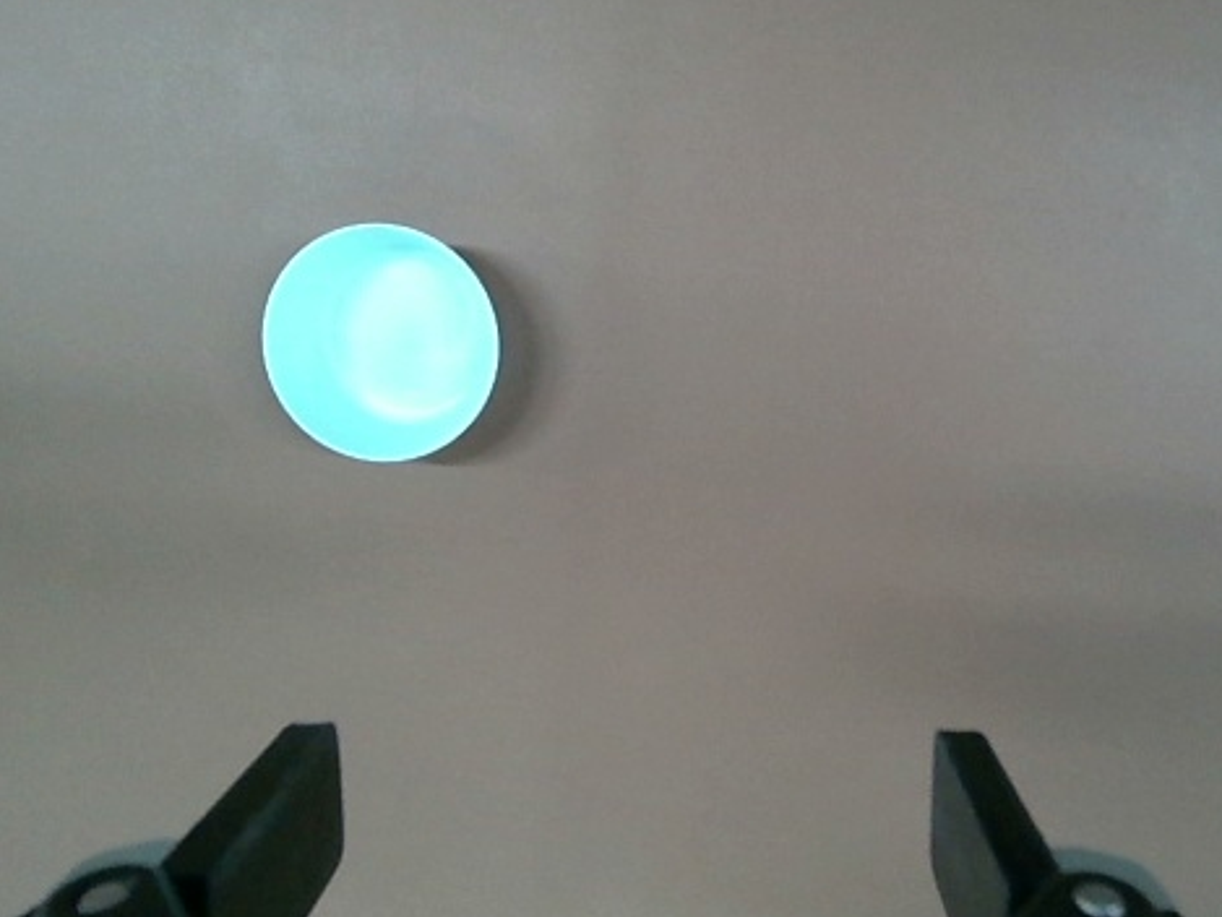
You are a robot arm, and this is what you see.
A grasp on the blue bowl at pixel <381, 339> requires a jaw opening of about 11.8 cm.
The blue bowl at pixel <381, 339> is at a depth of 53.8 cm.
